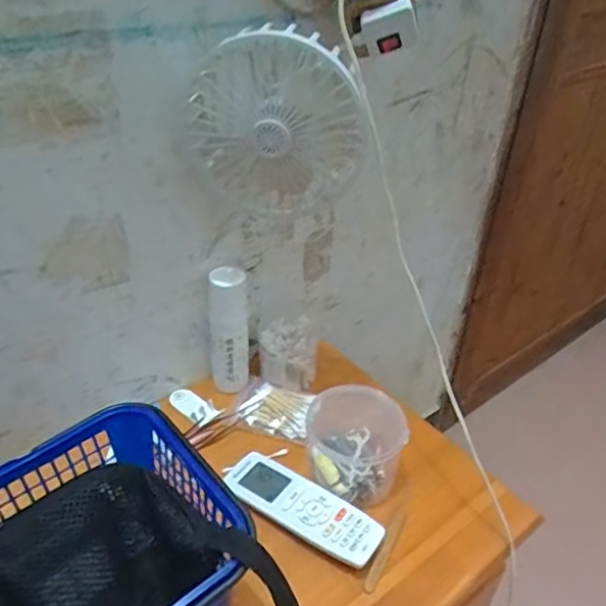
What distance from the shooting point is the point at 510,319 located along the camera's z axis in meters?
1.196

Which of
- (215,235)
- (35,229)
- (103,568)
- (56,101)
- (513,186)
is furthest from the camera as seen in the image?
(513,186)

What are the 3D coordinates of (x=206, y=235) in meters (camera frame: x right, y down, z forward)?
(-0.098, -0.069, 0.588)

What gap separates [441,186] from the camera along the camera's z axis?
80.3 centimetres

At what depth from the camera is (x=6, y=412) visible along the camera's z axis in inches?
21.75

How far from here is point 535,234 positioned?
3.578 feet

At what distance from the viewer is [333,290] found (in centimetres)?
76.5

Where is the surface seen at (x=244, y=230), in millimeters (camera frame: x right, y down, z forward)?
(-62, -78, 613)

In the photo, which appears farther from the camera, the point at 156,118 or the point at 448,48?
the point at 448,48

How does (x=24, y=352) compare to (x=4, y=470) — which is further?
(x=24, y=352)

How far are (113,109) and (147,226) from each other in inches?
4.38

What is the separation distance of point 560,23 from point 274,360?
0.614 m

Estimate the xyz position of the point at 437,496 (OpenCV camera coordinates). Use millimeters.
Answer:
(134, 193, 574)

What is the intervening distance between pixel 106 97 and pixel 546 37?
0.628m

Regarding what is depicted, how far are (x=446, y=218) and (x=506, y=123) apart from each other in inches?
6.20

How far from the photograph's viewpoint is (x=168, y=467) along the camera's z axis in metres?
0.456

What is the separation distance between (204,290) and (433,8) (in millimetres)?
394

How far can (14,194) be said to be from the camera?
0.457 m

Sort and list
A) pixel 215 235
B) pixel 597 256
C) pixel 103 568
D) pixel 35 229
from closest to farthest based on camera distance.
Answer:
pixel 103 568 < pixel 35 229 < pixel 215 235 < pixel 597 256

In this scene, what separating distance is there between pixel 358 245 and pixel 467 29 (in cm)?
28.5

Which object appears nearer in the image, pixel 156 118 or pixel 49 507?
pixel 49 507

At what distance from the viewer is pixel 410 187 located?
2.486 ft

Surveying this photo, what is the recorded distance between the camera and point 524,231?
1.056 meters
